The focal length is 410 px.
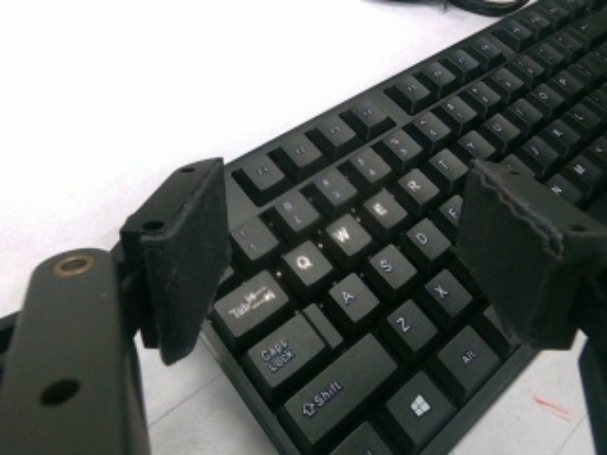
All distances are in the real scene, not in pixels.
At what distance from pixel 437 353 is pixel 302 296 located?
48 millimetres

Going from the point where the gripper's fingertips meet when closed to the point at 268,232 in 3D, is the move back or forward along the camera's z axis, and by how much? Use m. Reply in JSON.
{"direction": "forward", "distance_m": 0.041}

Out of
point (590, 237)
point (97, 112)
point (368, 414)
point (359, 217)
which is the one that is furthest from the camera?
point (97, 112)

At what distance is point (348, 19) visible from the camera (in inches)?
9.95

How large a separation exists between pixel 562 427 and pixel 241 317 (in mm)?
119

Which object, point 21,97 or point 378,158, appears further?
point 21,97

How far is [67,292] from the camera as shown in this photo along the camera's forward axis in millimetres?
70

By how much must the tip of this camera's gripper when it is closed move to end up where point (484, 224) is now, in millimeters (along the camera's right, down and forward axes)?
(34, 4, -13)

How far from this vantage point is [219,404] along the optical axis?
0.138m

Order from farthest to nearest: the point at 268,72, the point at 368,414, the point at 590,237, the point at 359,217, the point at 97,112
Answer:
1. the point at 268,72
2. the point at 97,112
3. the point at 359,217
4. the point at 368,414
5. the point at 590,237

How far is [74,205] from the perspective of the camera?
171mm

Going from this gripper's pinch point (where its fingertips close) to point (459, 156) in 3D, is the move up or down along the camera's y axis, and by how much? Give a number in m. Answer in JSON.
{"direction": "up", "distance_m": 0.026}

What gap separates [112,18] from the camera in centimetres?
23.4

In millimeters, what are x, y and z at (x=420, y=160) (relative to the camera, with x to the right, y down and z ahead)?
(50, -29, 174)

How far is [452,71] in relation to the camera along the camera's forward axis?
20.3 cm

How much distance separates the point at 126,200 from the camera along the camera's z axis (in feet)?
0.572

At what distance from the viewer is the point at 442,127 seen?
0.180 metres

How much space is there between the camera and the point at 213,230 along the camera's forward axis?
10.2cm

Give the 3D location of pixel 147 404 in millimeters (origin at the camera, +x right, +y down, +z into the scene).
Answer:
(-51, 58, 136)

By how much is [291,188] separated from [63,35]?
6.46 inches

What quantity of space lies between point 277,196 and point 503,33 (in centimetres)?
16.3

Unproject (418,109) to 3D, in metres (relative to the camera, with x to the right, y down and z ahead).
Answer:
(0.053, -0.055, 0.189)

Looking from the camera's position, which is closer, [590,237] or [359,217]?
[590,237]

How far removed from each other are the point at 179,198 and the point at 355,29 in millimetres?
204

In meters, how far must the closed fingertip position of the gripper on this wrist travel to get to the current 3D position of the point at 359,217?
0.053

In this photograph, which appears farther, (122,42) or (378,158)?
(122,42)

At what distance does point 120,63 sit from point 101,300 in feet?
0.613
